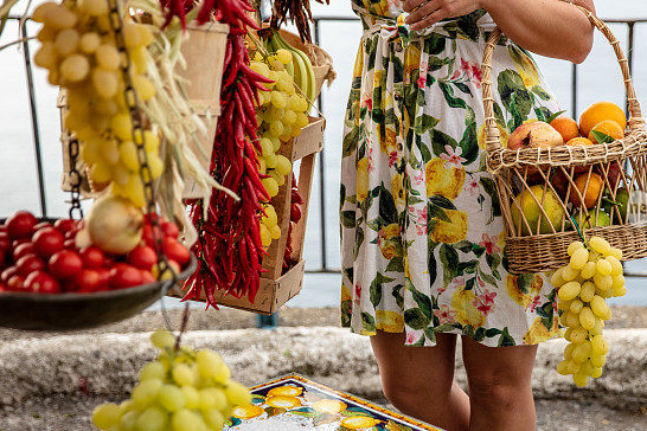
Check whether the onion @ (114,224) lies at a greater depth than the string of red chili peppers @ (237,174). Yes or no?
no
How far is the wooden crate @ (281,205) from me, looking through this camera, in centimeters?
Its depth is about 225.0 centimeters.
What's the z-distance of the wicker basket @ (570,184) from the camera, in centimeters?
I'd estimate 213.0 centimeters.
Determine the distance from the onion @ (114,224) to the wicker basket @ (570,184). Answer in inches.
That's roughly 31.6 inches.
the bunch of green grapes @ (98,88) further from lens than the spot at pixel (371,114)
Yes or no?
no
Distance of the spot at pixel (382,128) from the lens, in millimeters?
Around 2450 millimeters.
